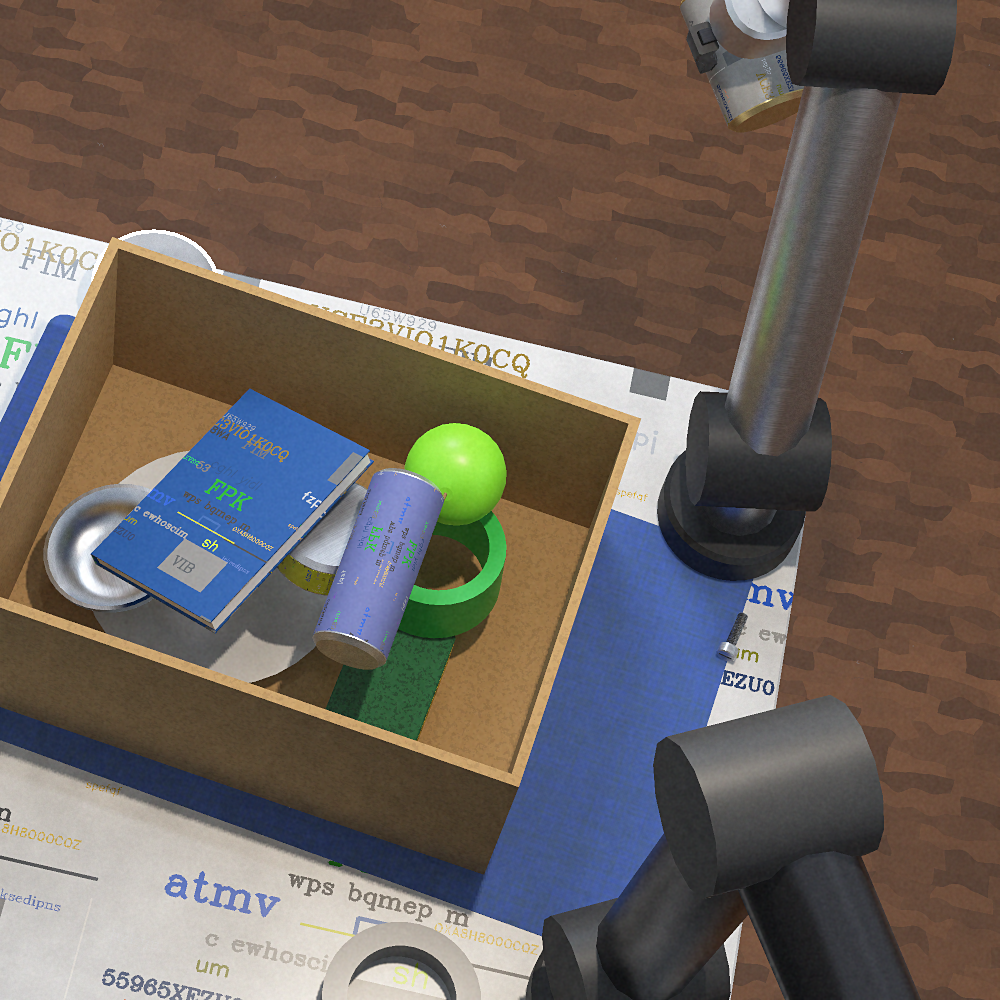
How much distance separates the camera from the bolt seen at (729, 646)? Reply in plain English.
The estimated depth of the bolt seen at (729, 646) from the camera is 2.15 m.
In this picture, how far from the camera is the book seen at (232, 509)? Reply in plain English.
In this image, the depth of the book seen at (232, 509) is roughly 2.02 m.
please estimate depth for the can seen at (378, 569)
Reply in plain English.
The can seen at (378, 569) sits 1.96 m from the camera.
